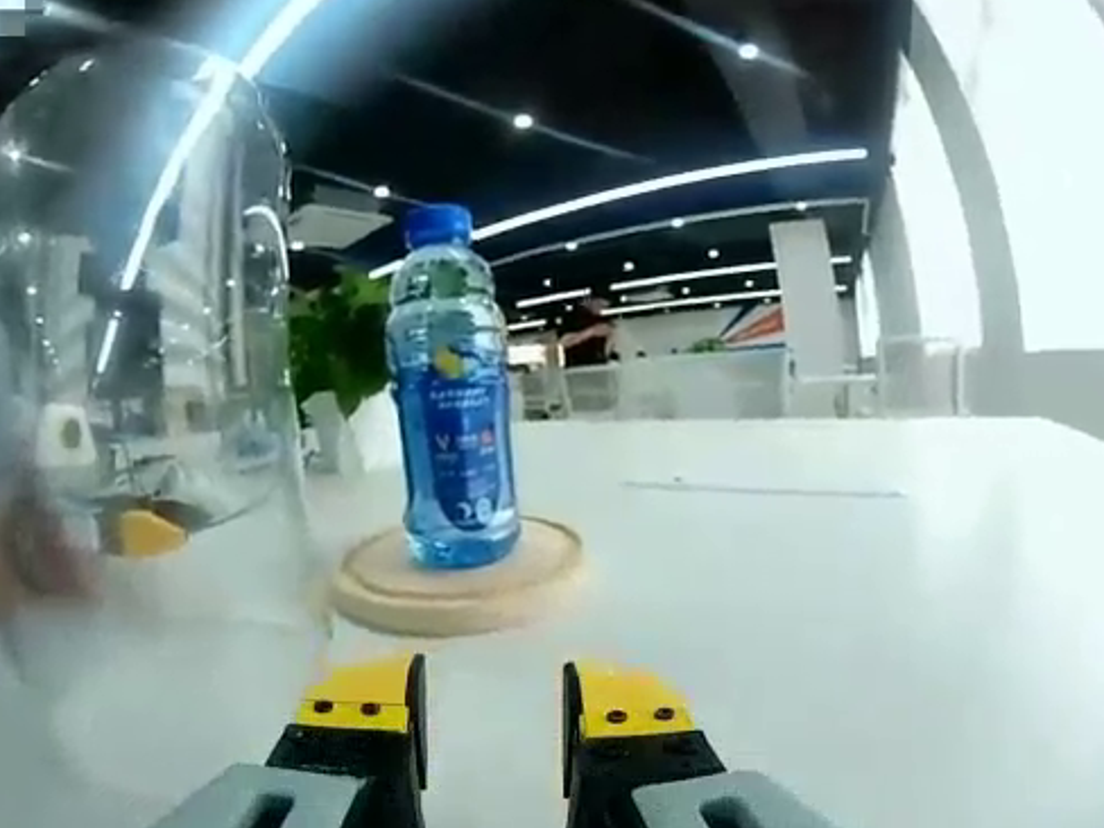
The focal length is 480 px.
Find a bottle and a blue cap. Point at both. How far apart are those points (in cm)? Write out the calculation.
Bottle: pixel (444, 324), depth ~ 24.6 cm
Blue cap: pixel (444, 222), depth ~ 25.5 cm
Difference in the image plane ~ 6.3 cm
Depth difference = 25.5 - 24.6 = 0.9 cm
Distance = sqrt(difference in the image plane**2 + depth difference**2) = sqrt(6.3**2 + 0.9**2) = 6.4 cm
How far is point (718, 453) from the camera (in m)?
0.603
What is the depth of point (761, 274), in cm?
452.1
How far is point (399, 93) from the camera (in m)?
2.477
